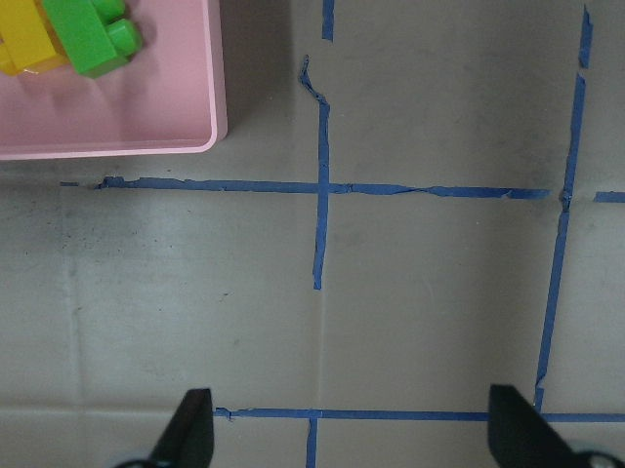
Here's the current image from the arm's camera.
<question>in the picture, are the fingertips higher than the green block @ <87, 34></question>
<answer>No.</answer>
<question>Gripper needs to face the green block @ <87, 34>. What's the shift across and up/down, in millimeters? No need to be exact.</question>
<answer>Move the gripper 201 mm to the left and 199 mm up.</answer>
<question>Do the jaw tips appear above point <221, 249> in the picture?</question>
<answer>No.</answer>
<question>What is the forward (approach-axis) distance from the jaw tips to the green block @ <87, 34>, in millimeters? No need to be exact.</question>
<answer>238 mm in the pointing direction.</answer>
